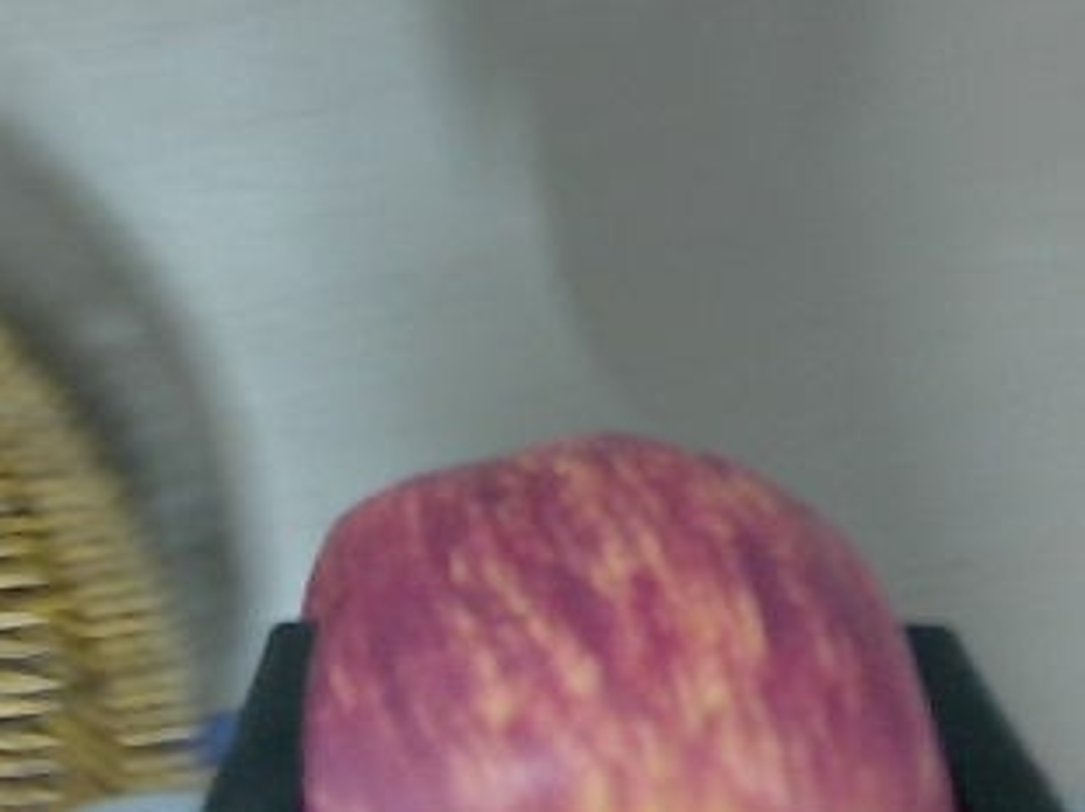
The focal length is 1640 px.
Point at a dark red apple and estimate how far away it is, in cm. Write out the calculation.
Position in the image: (624, 775)
Endpoints: (306, 733), (932, 733)
Apparent size = 932 - 306 = 626 px
True size: about 4.7 cm
Depth = focal length * true size / apparent size = 1640 * 4.7 / 626 = 12.3 cm
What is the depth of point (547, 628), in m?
0.123
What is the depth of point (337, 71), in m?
0.287
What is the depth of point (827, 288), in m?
0.292
